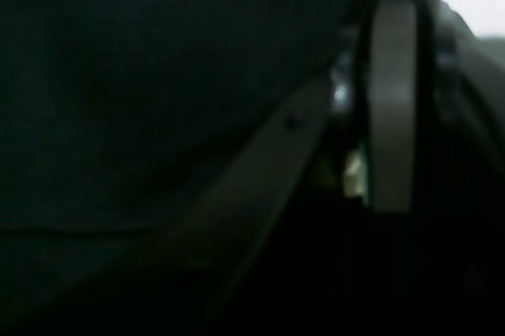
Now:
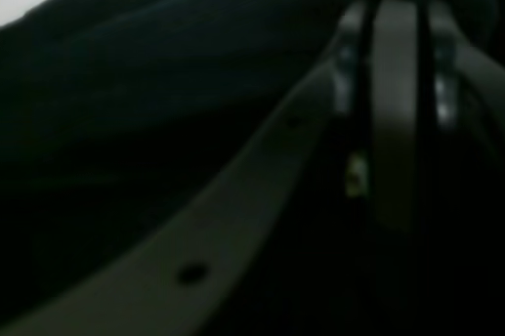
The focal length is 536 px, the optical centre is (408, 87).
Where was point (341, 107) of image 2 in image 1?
on the gripper
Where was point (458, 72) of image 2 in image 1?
on the gripper
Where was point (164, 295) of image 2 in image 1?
on the gripper
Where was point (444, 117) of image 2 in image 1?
on the gripper
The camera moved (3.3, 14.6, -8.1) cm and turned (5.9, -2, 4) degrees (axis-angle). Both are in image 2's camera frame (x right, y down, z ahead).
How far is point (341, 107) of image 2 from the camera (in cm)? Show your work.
Same point in image 1: it moves with the camera, so can't triangulate
Estimated depth ≈ 9.1 cm
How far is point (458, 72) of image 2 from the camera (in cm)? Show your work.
Same point in image 1: it moves with the camera, so can't triangulate
Estimated depth ≈ 9.7 cm
